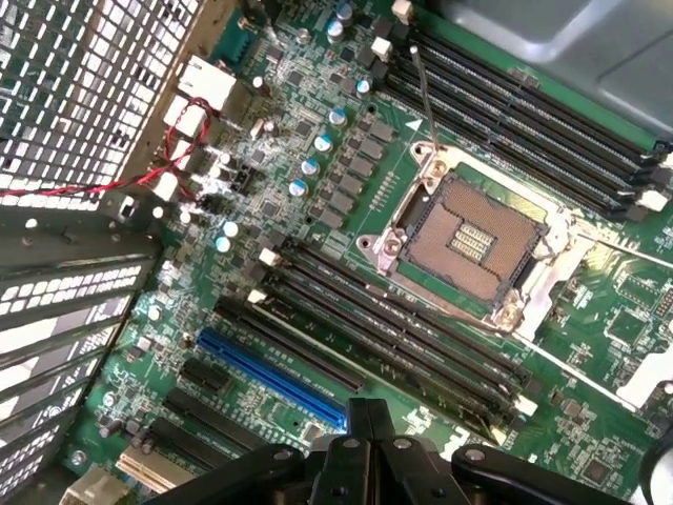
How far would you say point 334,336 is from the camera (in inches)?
8.38

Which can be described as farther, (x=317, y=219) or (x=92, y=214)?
(x=317, y=219)

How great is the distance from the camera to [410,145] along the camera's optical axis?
215 millimetres

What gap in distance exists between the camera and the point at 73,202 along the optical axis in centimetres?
17.4

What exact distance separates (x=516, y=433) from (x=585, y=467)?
0.04 metres

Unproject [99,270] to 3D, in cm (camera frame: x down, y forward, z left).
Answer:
(0.6, 18.2, 10.5)

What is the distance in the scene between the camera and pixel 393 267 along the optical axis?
219 millimetres

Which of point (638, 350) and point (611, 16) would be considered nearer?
point (611, 16)

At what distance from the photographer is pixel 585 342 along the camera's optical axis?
214mm

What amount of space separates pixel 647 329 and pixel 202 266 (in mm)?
238

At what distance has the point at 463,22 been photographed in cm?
20.7

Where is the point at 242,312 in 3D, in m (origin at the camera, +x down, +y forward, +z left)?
(0.029, 0.218, 0.049)

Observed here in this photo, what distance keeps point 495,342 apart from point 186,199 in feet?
0.60

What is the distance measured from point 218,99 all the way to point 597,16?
16.1cm

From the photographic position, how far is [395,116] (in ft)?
0.70

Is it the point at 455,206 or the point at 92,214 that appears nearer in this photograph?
the point at 92,214

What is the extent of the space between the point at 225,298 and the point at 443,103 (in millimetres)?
155

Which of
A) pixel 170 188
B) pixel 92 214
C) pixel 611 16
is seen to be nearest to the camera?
pixel 611 16

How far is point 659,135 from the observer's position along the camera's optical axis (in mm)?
201

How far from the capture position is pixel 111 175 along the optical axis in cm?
18.8

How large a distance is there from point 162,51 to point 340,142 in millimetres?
92

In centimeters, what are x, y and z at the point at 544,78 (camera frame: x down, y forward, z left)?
(-9.0, 20.7, -10.5)

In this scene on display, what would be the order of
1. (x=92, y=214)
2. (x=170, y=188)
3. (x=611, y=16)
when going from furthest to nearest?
(x=170, y=188)
(x=92, y=214)
(x=611, y=16)
